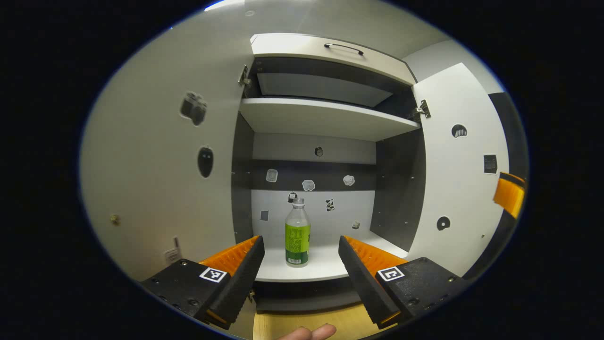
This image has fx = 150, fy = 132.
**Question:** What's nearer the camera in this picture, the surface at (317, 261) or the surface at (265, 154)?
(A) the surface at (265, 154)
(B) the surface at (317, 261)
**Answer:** B

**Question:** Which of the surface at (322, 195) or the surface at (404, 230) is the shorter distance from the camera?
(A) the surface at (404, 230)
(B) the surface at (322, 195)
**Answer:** A

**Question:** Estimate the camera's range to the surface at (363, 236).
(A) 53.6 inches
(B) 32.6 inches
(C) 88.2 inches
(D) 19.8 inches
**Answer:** D

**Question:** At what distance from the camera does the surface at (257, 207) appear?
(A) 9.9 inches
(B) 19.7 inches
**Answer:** B

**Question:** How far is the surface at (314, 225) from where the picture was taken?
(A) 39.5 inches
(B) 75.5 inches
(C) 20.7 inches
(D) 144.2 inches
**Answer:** C

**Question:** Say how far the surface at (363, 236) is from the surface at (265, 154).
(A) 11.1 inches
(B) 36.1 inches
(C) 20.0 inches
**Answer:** C

